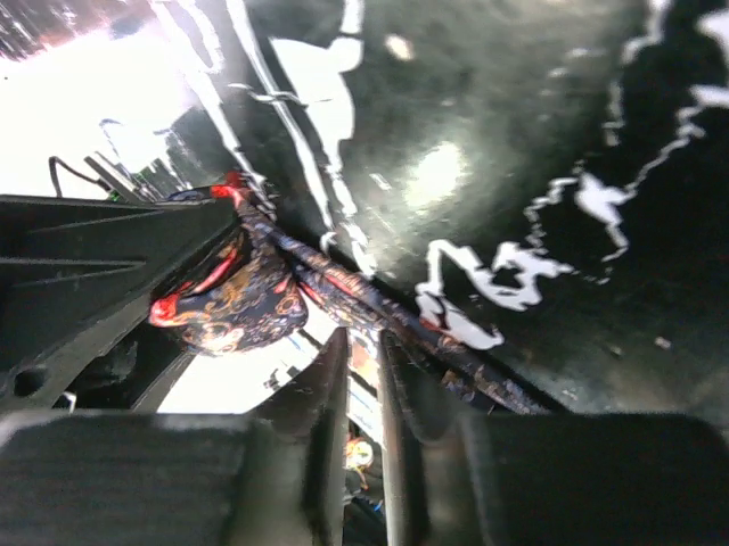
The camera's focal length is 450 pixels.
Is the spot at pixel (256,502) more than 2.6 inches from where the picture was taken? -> no
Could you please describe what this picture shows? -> A dark gripper is beside a dark patterned cloth with red parts, next to a glossy dark surface with bright white reflections.
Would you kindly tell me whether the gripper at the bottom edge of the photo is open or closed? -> Nearly closed, with a narrow gap.
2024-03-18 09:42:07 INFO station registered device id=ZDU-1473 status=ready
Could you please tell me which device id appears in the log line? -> ZDU-1473
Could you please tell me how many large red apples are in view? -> None, there are no apples.
